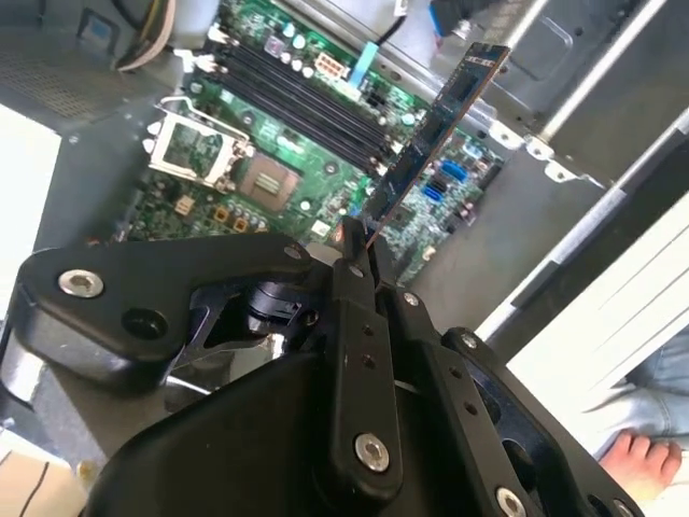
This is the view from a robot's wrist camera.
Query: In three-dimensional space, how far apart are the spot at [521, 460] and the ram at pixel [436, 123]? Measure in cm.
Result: 10.4 cm
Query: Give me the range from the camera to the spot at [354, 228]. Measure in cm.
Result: 15.2 cm
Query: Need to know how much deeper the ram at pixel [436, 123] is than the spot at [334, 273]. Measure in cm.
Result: 2.6 cm
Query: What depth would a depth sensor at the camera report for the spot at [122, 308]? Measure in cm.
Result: 6.9 cm
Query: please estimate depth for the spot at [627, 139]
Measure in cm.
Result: 21.8 cm
